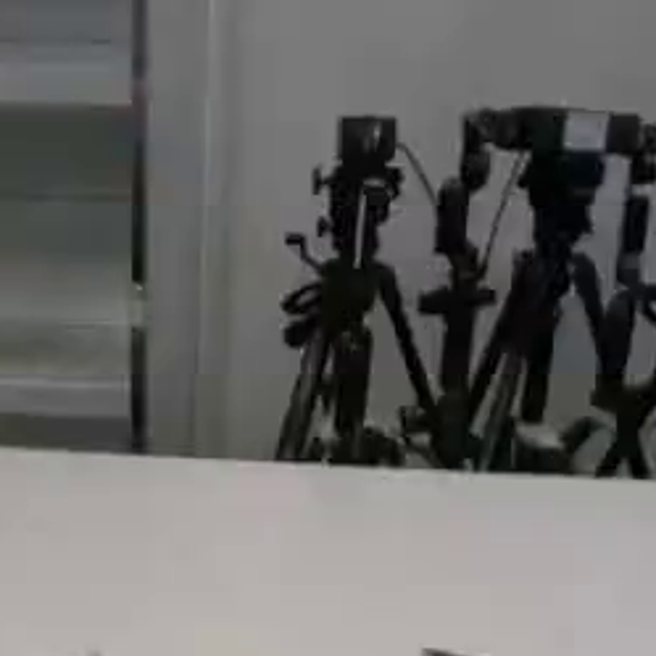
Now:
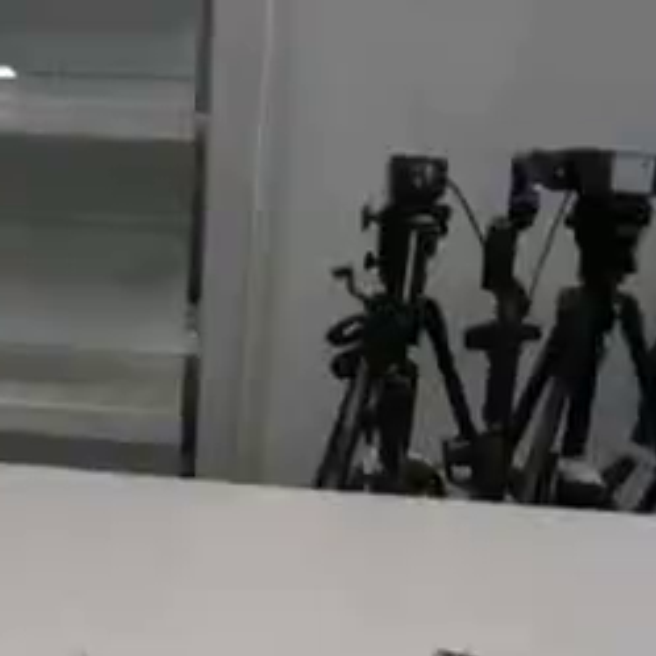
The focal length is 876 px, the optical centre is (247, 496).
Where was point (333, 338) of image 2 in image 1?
[289, 307]
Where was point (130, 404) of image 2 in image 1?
[79, 379]
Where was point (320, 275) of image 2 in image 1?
[273, 243]
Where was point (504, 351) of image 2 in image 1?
[460, 316]
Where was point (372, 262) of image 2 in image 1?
[325, 228]
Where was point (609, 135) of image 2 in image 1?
[564, 94]
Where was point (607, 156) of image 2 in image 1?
[559, 114]
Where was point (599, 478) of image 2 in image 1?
[558, 442]
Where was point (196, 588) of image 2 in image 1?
[125, 568]
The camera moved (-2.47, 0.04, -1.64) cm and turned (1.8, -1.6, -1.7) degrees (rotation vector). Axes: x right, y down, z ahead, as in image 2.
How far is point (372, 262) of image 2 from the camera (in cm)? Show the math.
Match in image 1: (325, 228)
Lens distortion: small
Corrected for the turn = (325, 228) rotated by (-1.8, 1.6, 1.7) degrees = (356, 260)
Parallax in x = 356 - 372 = -16 px
Pixels from centre = 356 - 247 = 109 px
Depth = (focal length * move right - pixels from centre * move ahead) / parallax = (876 * (-2.47) - 109 * (-1.64)) / (-16) = (-2163.72 - (-178.76)) / (-16) = -1984.96 / (-16) = 124.1 cm
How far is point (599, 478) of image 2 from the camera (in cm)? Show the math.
Match in image 1: (558, 442)
Lens distortion: small
Corrected for the turn = (558, 442) rotated by (-1.8, 1.6, 1.7) degrees = (586, 479)
Parallax in x = 586 - 599 = -13 px
Pixels from centre = 586 - 247 = 339 px
Depth = (focal length * move right - pixels from centre * move ahead) / parallax = (876 * (-2.47) - 339 * (-1.64)) / (-13) = (-2163.72 - (-555.96)) / (-13) = -1607.76 / (-13) = 123.7 cm
